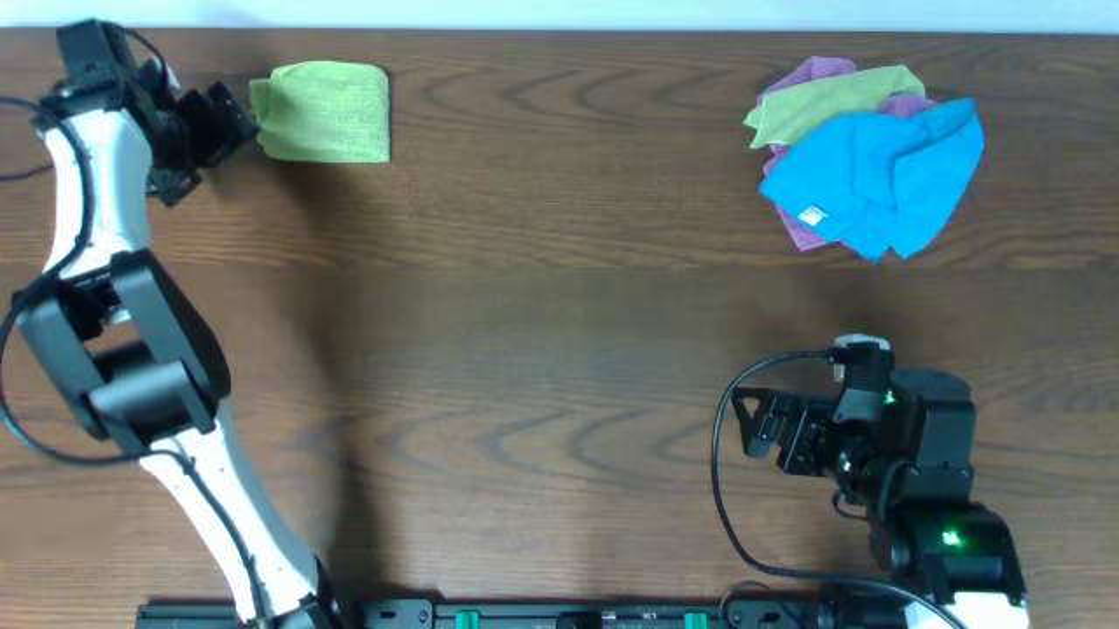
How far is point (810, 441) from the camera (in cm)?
69.3
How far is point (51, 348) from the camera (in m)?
0.52
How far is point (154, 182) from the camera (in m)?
0.84
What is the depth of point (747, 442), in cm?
71.8
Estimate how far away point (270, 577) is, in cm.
65.0
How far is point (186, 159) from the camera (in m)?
0.80
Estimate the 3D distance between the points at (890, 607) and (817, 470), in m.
0.13
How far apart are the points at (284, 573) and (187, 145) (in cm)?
43.2
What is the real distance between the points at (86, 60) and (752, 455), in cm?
68.5
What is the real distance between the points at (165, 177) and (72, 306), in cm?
33.0
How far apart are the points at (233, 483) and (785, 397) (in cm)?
45.7
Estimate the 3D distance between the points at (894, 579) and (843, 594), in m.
0.13
